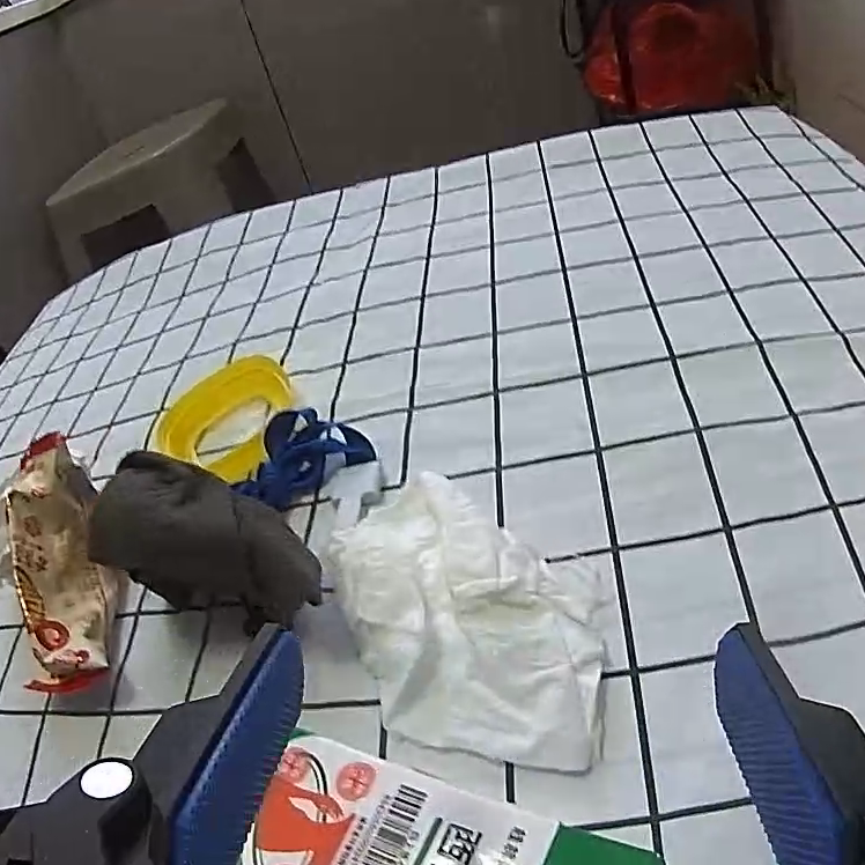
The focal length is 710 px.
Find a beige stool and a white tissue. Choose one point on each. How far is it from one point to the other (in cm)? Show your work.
Beige stool: at (186, 171), depth ≈ 83.9 cm
White tissue: at (481, 645), depth ≈ 20.4 cm
Gap in the image plane ≈ 63.5 cm
Depth gap = 83.9 − 20.4 = 63.5 cm
Distance = √(gap in the image plane² + depth gap²) = √(63.5² + 63.5²) = 89.8 cm
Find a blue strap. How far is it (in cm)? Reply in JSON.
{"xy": [308, 448], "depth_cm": 28.5}
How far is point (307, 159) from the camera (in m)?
1.130
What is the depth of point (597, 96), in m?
0.846
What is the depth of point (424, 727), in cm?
19.9
